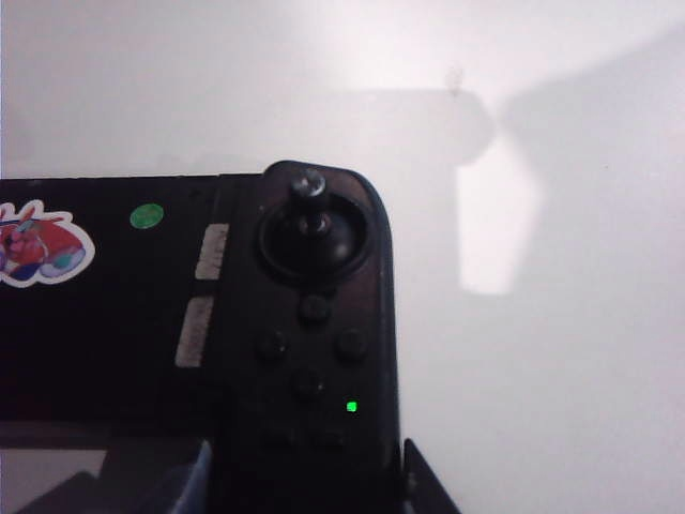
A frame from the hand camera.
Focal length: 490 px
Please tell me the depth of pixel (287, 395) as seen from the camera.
10.2 cm
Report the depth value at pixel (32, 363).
12.2 cm
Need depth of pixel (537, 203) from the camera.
17.0 cm
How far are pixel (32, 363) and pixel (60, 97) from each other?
13.6 cm
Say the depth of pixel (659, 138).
18.0 cm
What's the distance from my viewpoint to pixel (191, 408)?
11.1 cm
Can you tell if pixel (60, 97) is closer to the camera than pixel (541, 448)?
no
